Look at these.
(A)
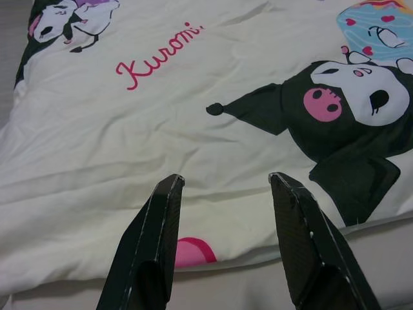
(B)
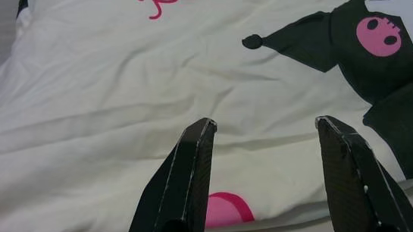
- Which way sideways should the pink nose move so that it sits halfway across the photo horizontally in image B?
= left
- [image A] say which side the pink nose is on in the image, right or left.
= right
